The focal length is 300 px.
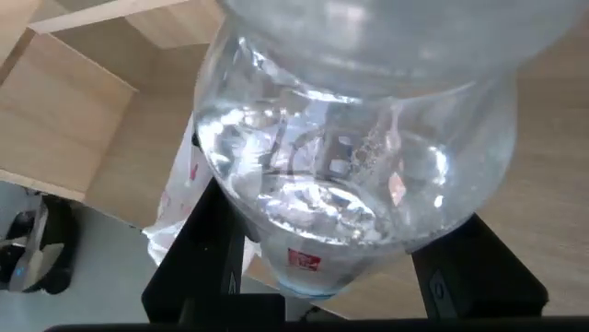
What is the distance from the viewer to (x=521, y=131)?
364mm

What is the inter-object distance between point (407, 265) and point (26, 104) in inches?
32.37

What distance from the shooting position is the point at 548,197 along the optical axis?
33.0 centimetres

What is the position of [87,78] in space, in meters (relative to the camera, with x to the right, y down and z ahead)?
(-0.511, -0.214, 0.741)

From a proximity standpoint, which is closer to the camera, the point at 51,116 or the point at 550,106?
the point at 550,106

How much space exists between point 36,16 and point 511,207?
93.6 centimetres

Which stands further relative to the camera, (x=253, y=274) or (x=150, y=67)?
(x=150, y=67)

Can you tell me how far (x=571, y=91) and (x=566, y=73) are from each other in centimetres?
2.6

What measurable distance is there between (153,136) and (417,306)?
640mm

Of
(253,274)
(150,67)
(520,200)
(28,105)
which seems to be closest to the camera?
(520,200)

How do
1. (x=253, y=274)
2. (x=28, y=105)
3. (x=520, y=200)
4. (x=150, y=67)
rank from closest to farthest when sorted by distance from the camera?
(x=520, y=200), (x=253, y=274), (x=28, y=105), (x=150, y=67)

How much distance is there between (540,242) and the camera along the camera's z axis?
1.049 feet

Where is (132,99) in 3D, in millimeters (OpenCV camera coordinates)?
(-436, -179, 813)

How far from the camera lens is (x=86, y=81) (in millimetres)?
742

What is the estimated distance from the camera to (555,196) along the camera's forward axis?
1.076 feet

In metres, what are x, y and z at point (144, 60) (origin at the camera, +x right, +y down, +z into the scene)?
(-0.416, -0.291, 0.832)

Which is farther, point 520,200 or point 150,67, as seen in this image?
point 150,67

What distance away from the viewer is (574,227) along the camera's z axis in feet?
1.024

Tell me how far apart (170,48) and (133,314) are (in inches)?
49.81

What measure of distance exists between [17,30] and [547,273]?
1.007m

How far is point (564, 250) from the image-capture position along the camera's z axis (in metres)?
0.309

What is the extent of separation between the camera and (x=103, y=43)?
2.454 ft

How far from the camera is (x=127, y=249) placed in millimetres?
1578
